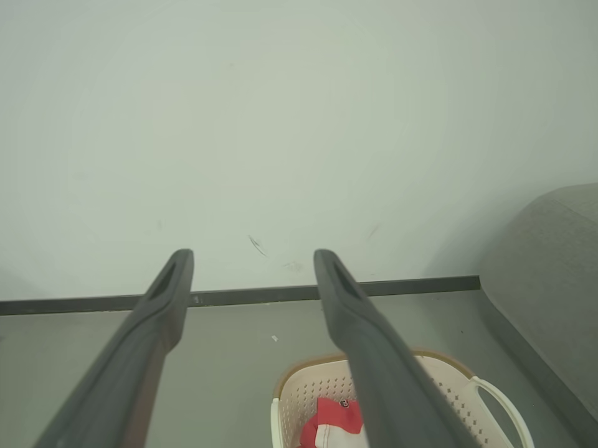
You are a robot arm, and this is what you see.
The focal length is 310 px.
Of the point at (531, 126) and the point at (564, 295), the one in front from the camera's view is the point at (564, 295).
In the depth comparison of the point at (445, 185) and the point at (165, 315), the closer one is the point at (165, 315).
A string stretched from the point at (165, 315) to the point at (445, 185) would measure 68 cm.
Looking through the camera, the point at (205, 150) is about 55 cm away.
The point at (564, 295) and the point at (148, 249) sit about 75 cm from each other.
